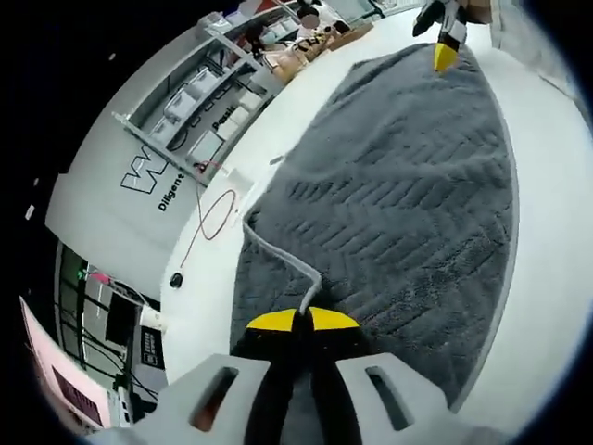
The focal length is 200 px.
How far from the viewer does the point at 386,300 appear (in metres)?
0.118

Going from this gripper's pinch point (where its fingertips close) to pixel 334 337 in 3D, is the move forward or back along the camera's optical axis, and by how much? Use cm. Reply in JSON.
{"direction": "back", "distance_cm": 5.1}

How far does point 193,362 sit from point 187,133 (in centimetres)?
262.0

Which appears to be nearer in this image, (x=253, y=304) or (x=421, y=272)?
(x=421, y=272)

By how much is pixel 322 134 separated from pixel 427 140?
180 mm

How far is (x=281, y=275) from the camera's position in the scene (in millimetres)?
194

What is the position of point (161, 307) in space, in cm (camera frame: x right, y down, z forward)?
(-53.2, 32.2, 55.9)

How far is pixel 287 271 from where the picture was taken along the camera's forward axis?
0.192 meters

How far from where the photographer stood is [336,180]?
0.717 ft

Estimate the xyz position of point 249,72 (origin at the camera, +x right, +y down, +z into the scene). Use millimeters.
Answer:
(-783, -2283, 2279)

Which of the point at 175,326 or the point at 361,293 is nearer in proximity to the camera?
the point at 361,293

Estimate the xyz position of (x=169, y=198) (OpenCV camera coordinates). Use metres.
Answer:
(-1.648, -0.298, 2.044)

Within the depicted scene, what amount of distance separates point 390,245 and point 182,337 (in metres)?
0.434

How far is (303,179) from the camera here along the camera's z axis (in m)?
0.265

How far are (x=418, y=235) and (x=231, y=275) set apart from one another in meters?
0.263

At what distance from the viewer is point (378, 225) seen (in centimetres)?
15.4

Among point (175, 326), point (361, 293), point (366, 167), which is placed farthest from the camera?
point (175, 326)

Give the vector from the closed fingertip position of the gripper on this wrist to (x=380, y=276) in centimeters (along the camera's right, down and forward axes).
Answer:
(6.0, -1.1, 0.7)

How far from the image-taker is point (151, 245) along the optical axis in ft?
6.222

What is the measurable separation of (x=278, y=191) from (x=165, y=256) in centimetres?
242.9

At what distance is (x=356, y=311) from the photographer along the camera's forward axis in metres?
0.129

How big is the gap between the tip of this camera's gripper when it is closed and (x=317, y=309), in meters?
0.026

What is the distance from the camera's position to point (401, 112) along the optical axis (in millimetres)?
194

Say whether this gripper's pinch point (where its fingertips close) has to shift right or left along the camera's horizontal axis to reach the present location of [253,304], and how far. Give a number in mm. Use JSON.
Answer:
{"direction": "left", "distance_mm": 49}

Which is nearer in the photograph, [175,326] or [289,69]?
[175,326]

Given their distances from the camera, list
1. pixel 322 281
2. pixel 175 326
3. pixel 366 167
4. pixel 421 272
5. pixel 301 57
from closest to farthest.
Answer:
pixel 421 272, pixel 322 281, pixel 366 167, pixel 175 326, pixel 301 57

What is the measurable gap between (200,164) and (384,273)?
228.3 cm
